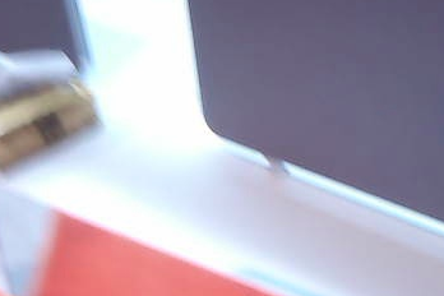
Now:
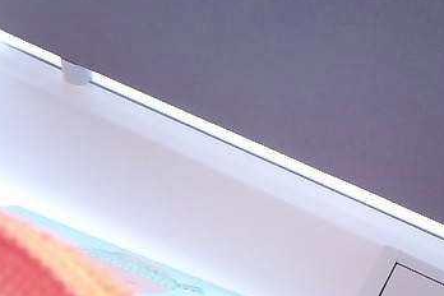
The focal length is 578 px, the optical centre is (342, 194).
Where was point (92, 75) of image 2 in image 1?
[290, 170]
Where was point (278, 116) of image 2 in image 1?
[436, 194]
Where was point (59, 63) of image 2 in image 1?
[264, 159]
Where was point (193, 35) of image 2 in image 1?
[371, 138]
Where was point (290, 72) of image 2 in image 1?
out of view
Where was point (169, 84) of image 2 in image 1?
[350, 173]
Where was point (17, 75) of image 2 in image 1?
[238, 171]
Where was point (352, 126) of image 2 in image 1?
out of view
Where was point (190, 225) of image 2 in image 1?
[374, 280]
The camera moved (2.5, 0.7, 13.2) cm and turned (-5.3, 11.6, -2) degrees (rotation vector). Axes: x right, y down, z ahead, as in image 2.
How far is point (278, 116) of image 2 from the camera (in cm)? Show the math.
Same point in image 1: (436, 194)
Lens distortion: small
Without the rotation = (436, 194) rotated by (5.3, -11.6, 2) degrees = (319, 142)
Disparity in x = 319 - 278 = 41 px
Pixels from centre = 319 - 342 = -23 px
Depth = (focal length × move right - pixels from centre × move ahead) / disparity = (578 × 2.5 - (-23) × 13.2) / 41 = (1445 - (-303.6)) / 41 = 1748.6 / 41 = 42.6 cm
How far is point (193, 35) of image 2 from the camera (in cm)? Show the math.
Same point in image 1: (371, 138)
Lens distortion: small
Without the rotation = (371, 138) rotated by (5.3, -11.6, 2) degrees = (256, 81)
Disparity in x = 256 - 193 = 63 px
Pixels from centre = 256 - 342 = -86 px
Depth = (focal length × move right - pixels from centre × move ahead) / disparity = (578 × 2.5 - (-86) × 13.2) / 63 = (1445 - (-1135.2)) / 63 = 2580.2 / 63 = 41.0 cm
